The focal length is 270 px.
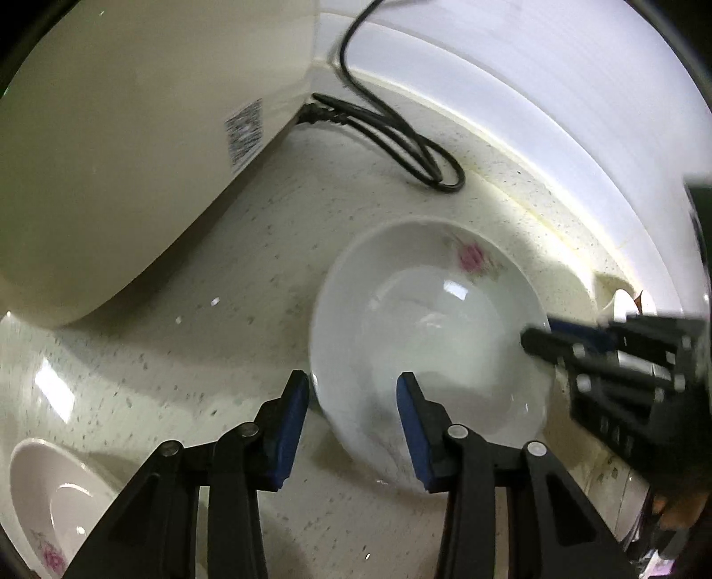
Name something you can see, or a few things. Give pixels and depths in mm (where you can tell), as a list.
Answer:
- looped black power cord (414, 152)
- beige appliance (125, 134)
- speckled cream countertop (214, 285): 121 mm

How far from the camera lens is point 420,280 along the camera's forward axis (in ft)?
0.45

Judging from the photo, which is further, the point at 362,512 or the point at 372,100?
the point at 372,100

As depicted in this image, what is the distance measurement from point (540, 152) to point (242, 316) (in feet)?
0.83

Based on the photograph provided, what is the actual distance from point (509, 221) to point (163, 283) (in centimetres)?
24.2

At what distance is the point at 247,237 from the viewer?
13.3 cm

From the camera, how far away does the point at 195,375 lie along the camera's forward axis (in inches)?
4.15

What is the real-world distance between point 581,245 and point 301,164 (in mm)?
272

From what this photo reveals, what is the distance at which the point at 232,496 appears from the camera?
48 mm

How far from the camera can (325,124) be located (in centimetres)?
17.8

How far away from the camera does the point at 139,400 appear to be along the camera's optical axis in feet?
0.31

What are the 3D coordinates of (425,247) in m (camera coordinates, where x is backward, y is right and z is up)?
(-0.136, 0.036, 0.029)

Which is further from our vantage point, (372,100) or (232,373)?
(372,100)

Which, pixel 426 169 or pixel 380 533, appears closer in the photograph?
pixel 380 533

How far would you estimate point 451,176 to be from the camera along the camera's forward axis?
19.1 centimetres

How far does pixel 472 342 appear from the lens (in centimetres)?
13.8

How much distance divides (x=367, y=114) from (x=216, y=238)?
0.14 metres

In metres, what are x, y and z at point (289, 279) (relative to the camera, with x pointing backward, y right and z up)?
(-0.131, -0.032, 0.012)
